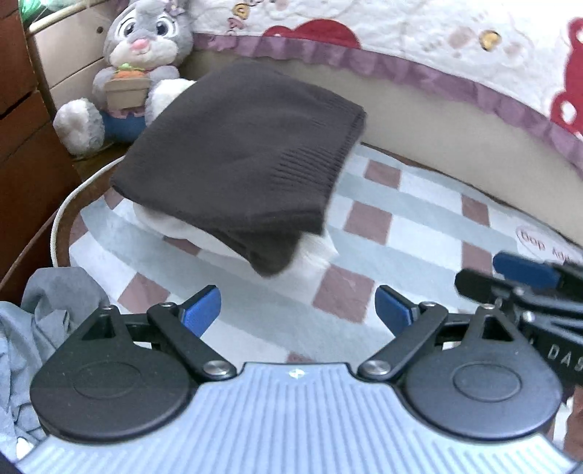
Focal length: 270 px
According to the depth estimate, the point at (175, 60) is 482 mm from the camera.
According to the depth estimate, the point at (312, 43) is 440 mm from the camera.
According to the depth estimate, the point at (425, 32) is 334 mm from the camera.
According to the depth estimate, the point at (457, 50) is 326 mm from the camera.
